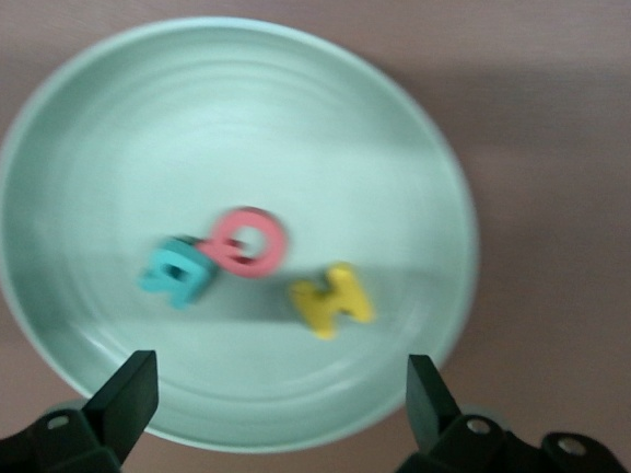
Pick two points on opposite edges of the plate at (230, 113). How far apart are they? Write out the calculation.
Real span ≈ 19.7 cm
Edge pixels: (20, 113), (447, 354)
Span in pixels = √((447 − 20)² + (354 − 113)²) = 490 px
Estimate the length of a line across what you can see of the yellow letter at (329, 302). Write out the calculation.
Real span ≈ 3.1 cm
Edge pixels: (301, 315), (362, 288)
Span in pixels = √((362 − 301)² + (315 − 288)²) = 67 px
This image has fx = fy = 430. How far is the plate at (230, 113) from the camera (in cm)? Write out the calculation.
Depth = focal length × real span / span in pixels = 430 × 19.7 / 490 = 17.3 cm
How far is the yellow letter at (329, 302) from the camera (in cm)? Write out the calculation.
Depth = focal length × real span / span in pixels = 430 × 3.1 / 67 = 19.9 cm
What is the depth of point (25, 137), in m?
0.16
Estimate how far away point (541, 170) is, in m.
0.19
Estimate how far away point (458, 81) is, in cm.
17.4
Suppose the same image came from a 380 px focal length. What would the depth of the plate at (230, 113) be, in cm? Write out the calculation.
Depth = focal length × real span / span in pixels = 380 × 19.7 / 490 = 15.3 cm
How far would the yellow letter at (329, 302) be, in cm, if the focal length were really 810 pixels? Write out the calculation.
Depth = focal length × real span / span in pixels = 810 × 3.1 / 67 = 37.5 cm
